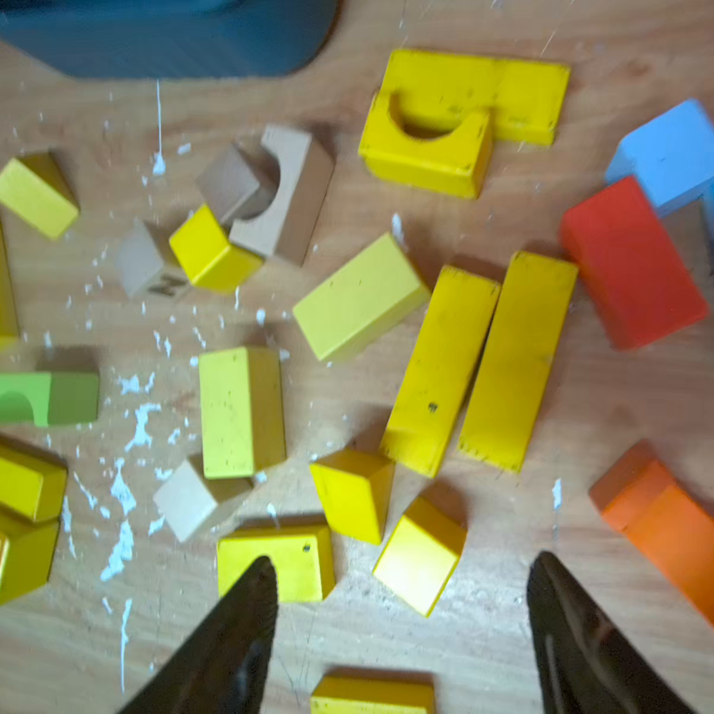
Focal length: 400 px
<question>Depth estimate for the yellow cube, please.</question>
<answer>172mm.</answer>
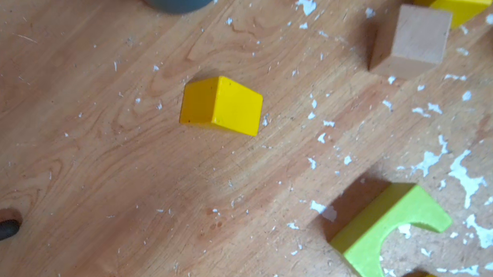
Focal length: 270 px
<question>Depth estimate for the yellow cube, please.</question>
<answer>175mm.</answer>
